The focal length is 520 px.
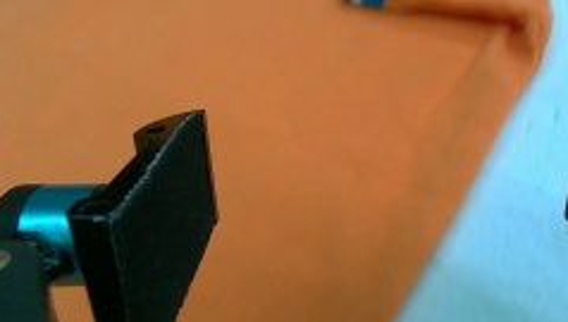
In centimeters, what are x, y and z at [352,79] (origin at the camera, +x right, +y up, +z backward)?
(2.4, 2.8, -18.1)

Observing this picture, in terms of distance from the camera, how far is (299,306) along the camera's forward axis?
0.136 m

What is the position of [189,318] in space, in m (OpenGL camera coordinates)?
(-0.025, -0.042, -0.143)

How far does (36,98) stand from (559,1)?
202mm

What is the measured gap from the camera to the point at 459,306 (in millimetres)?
127

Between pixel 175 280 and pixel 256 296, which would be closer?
pixel 175 280

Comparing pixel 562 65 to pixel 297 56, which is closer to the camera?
pixel 562 65

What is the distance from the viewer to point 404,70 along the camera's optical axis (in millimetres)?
178

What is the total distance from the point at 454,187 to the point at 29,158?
14.5 cm

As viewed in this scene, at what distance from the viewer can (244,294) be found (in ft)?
0.467

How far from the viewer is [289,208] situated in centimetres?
15.5

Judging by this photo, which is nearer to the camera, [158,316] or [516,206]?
[158,316]

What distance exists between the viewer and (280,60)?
0.639ft

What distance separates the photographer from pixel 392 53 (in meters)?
0.184

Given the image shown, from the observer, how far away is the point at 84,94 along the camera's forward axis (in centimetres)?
20.7

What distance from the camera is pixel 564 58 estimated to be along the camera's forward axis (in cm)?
16.8

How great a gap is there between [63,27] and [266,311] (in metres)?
0.163

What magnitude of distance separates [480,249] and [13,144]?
0.165 m

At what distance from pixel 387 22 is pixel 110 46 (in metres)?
0.112

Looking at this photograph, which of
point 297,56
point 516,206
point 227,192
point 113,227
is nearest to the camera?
point 113,227

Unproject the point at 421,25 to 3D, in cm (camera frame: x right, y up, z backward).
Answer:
(5.1, 5.1, -19.0)

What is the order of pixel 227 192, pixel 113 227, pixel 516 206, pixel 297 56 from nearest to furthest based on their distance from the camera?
pixel 113 227 < pixel 516 206 < pixel 227 192 < pixel 297 56

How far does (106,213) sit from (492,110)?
12.3 cm
